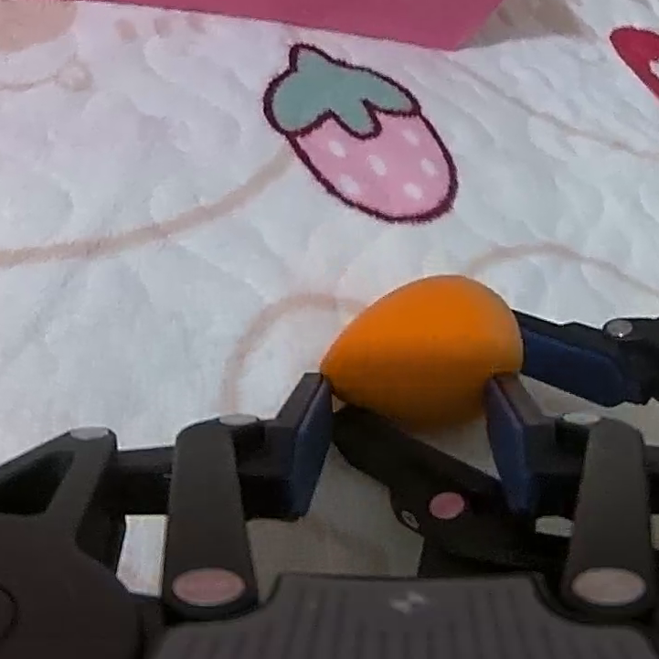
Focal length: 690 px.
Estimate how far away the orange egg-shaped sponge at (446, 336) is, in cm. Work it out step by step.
True size ≈ 4.1 cm
Edges: (373, 410), (492, 291)
Size in the image = √((492 − 373)² + (410 − 291)²) = 168 px
Distance = focal length × true size ÷ size in the image = 690 × 4.1 ÷ 168 = 16.8 cm
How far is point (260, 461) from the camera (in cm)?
10.4
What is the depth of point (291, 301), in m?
0.192
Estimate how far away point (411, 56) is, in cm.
27.7
